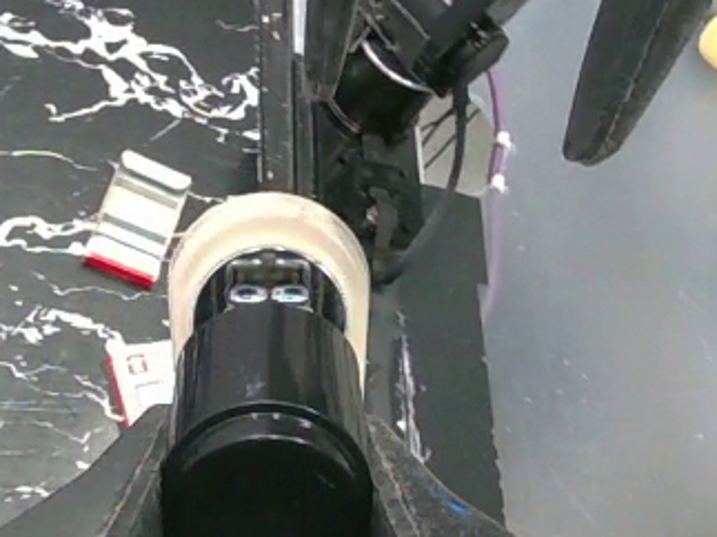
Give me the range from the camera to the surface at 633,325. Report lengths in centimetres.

59.9 centimetres

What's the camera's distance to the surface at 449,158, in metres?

0.583 metres

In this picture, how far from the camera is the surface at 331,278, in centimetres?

15.2 centimetres

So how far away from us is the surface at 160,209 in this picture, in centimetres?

46.7 centimetres

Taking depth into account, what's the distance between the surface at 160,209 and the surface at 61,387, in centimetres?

11.4 centimetres

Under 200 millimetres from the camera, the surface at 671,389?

no

